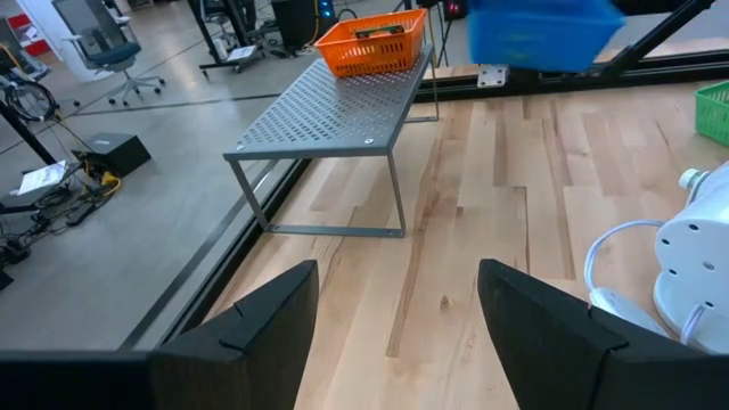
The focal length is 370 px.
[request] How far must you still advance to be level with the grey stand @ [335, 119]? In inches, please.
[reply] The grey stand @ [335, 119]: 14.8 in.
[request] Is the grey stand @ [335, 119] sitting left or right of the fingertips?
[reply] From what I can see, left.
